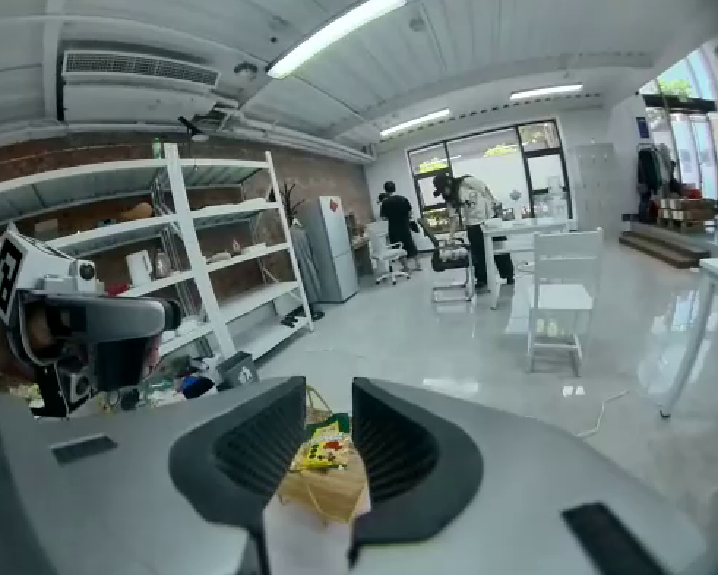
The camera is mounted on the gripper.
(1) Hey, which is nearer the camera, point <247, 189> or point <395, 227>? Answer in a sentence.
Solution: Point <247, 189> is nearer the lens.
